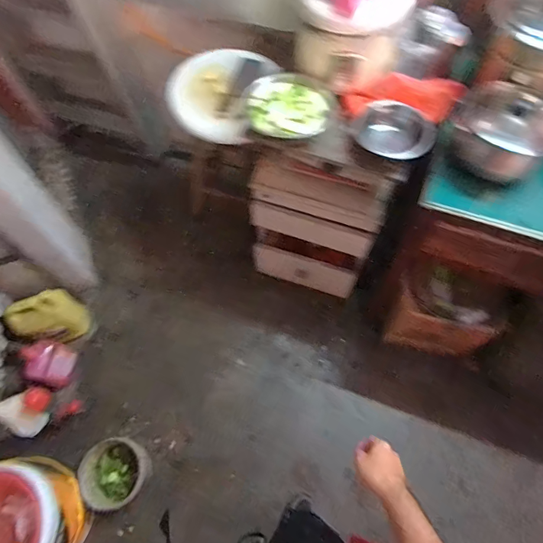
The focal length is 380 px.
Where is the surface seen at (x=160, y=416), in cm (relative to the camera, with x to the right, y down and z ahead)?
(-43.6, 57.1, 148.6)

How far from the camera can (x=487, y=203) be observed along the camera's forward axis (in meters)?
1.04

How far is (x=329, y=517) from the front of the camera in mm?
1309

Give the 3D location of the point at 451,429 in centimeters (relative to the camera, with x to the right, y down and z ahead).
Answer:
(69.6, 60.9, 146.0)

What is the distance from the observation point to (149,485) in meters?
1.38

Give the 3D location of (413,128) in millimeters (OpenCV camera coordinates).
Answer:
(353, -354, 938)

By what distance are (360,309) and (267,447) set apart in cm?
64.4

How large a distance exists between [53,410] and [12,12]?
5.018ft

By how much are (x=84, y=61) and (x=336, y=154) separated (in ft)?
4.51

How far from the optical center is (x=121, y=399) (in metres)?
1.61

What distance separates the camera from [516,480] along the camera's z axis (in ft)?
4.49

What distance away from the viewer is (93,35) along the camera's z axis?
5.229ft

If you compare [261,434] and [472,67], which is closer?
[472,67]

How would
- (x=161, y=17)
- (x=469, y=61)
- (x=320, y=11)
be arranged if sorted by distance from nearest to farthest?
1. (x=320, y=11)
2. (x=469, y=61)
3. (x=161, y=17)

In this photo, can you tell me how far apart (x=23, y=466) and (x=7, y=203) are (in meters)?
0.81

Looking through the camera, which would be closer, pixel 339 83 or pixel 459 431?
pixel 339 83

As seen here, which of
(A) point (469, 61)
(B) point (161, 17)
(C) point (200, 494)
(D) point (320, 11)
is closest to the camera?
(D) point (320, 11)

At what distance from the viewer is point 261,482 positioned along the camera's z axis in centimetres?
136.9

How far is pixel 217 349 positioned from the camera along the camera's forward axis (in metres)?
1.63

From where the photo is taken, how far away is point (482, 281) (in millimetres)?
1286

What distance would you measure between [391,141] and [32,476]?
1.40 m

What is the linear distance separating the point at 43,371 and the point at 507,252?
5.357 feet

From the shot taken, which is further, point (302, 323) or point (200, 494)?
point (302, 323)
